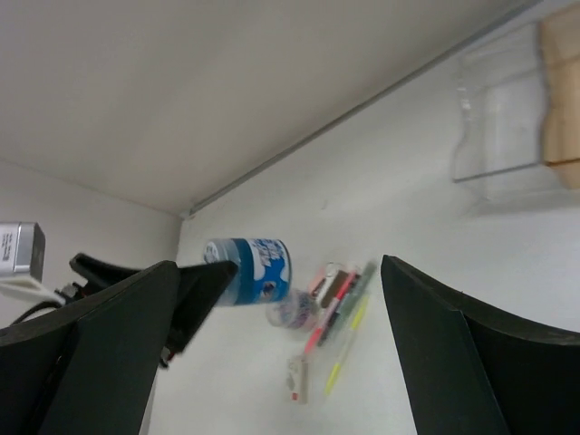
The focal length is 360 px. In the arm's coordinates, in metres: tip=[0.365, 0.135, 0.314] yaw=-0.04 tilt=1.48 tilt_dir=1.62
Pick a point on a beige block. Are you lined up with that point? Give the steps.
Beige block: at (296, 378)
Going straight down, the gripper lands at: (522, 358)
Gap right in the image ≈ -0.273 m
Gap up in the image ≈ 0.014 m (measured parallel to the ground, though from here the point appears below the landing spot)
Image right, in the arm's axes = (cos(yaw), sin(yaw)) = (cos(-0.04), sin(-0.04)) = (0.999, -0.040)
Image up, in the arm's axes = (-sin(yaw), cos(yaw)) = (0.040, 0.999)
Move = gap right × image right + gap up × image up = -0.273 × (0.999, -0.040) + 0.014 × (0.040, 0.999) = (-0.272, 0.025) m
Goal = tip + move = (0.365, 0.135) + (-0.272, 0.025) = (0.093, 0.160) m
Distance to move = √((-0.272)² + 0.025²) = 0.273 m
Lined up (within 0.02 m)? 0.273 ≥ 0.02, so no
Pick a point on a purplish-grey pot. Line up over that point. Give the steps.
Purplish-grey pot: at (292, 310)
Going straight down, the gripper lands at: (522, 358)
Gap right in the image ≈ -0.243 m
Gap up in the image ≈ 0.092 m
Image right, in the arm's axes = (cos(yaw), sin(yaw)) = (cos(-0.04), sin(-0.04)) = (0.999, -0.040)
Image up, in the arm's axes = (-sin(yaw), cos(yaw)) = (0.040, 0.999)
Move = gap right × image right + gap up × image up = -0.243 × (0.999, -0.040) + 0.092 × (0.040, 0.999) = (-0.239, 0.102) m
Goal = tip + move = (0.365, 0.135) + (-0.239, 0.102) = (0.126, 0.237) m
Distance to move = √((-0.239)² + 0.102²) = 0.260 m
Lined up before the move (within 0.02 m)? 0.260 ≥ 0.02, so no
